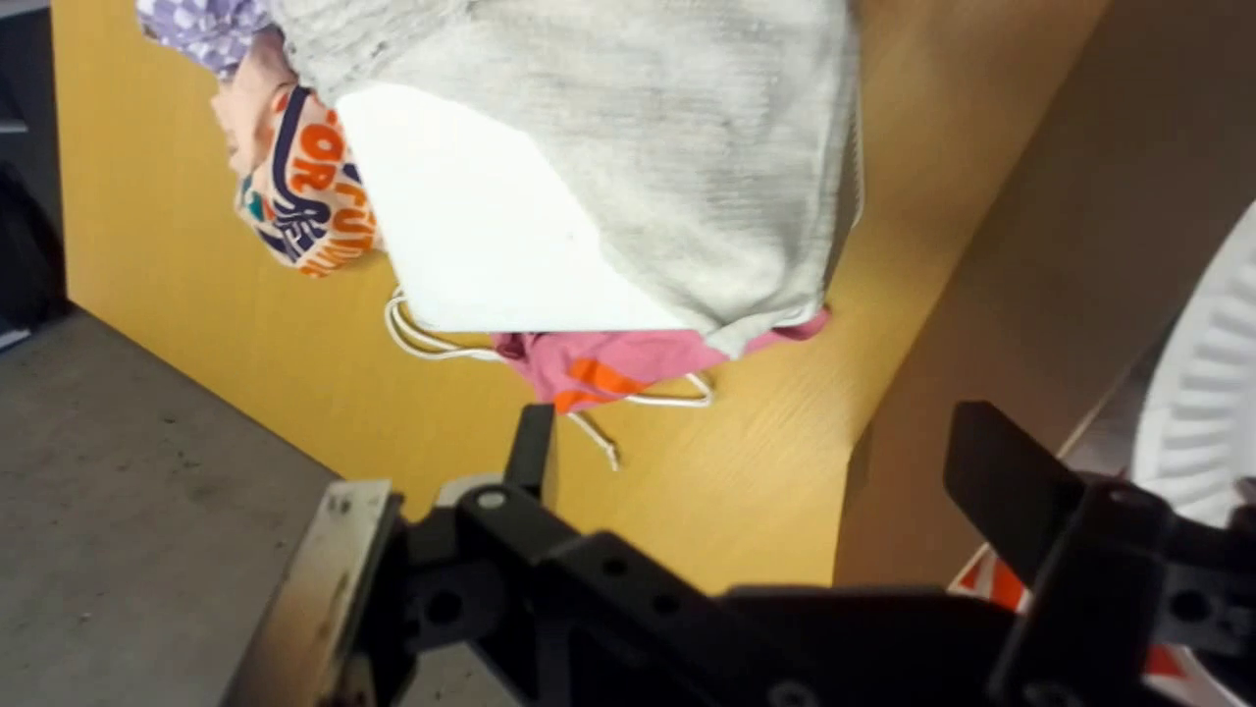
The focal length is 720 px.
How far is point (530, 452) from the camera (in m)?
0.132
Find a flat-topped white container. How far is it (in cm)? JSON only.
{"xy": [472, 215], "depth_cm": 41.8}
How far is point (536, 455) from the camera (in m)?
0.131
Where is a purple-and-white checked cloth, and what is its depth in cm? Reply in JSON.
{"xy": [206, 30], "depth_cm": 52.2}
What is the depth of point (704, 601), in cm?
8.6
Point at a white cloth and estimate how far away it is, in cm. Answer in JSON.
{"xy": [707, 147], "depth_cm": 33.5}
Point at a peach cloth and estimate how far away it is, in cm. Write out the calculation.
Pixel: (315, 181)
Opposite edges: (245, 56), (328, 273)
Size in the image = sqrt((328 - 245)^2 + (273 - 56)^2) = 232 px
True size ≈ 18.0 cm
Distance from the camera = focal length * true size / size in the image = 720 * 18.0 / 232 = 55.9 cm
